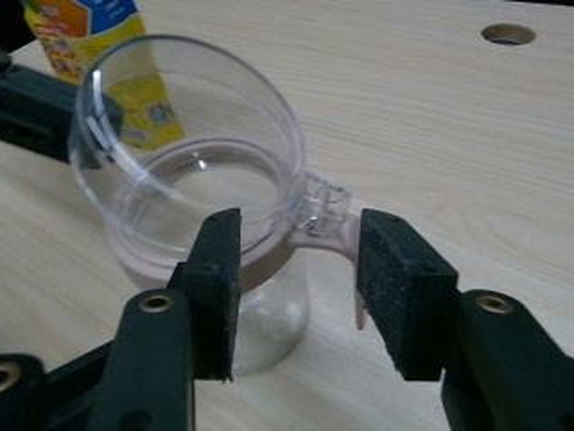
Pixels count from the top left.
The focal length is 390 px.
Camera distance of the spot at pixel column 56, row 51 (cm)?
around 29.7 cm
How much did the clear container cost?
I can't tell the clear container's price from the photo.
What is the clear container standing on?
A light wooden table
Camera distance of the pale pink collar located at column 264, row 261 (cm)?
around 13.5 cm
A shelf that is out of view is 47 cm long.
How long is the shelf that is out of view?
The shelf is 47 cm long.
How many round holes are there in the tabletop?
One
